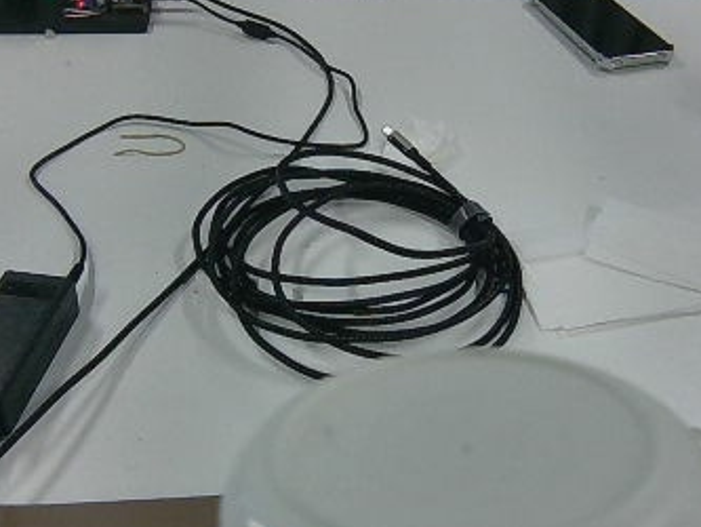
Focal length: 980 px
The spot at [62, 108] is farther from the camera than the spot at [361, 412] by 27.8 inches.
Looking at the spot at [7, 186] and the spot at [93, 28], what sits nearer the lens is the spot at [7, 186].
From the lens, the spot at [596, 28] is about 37.0 inches away.
